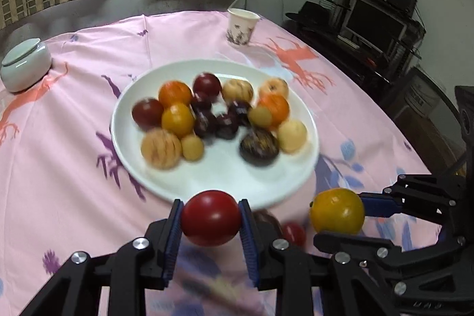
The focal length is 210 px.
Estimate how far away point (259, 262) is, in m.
0.072
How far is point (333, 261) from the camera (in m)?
0.062
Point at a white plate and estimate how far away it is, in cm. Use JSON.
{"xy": [222, 169], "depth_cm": 22.6}
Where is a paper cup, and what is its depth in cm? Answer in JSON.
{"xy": [242, 22], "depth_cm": 37.8}
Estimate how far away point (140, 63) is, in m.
0.362
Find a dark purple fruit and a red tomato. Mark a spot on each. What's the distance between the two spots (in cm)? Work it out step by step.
Dark purple fruit: at (227, 123), depth ≈ 23.8 cm
Red tomato: at (210, 217), depth ≈ 10.0 cm
Difference across the image ≈ 6.8 cm
Depth difference = 23.8 − 10.0 = 13.8 cm
Distance = √(difference across the image² + depth difference²) = √(6.8² + 13.8²) = 15.4 cm
